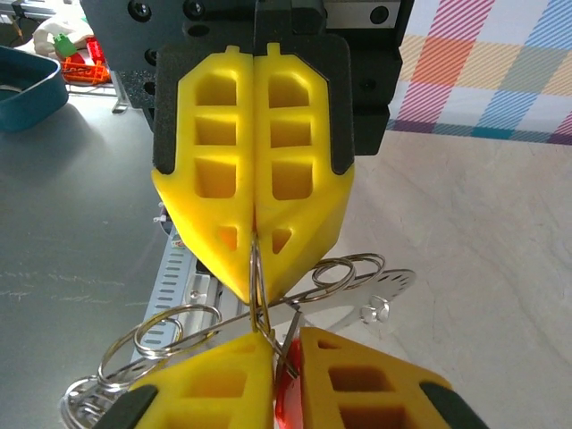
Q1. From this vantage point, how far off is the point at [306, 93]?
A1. 9 centimetres

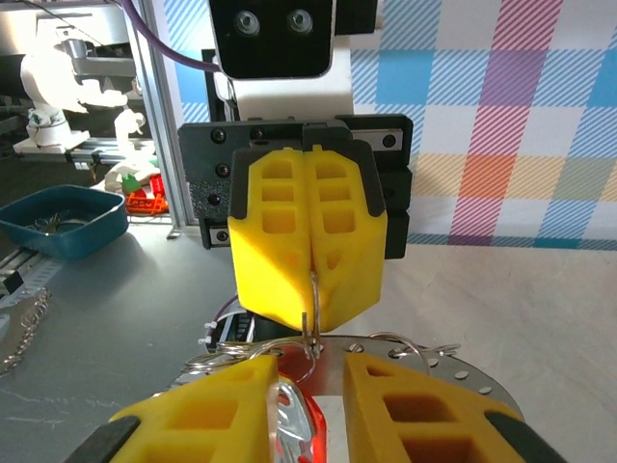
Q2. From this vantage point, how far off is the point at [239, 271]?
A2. 12 centimetres

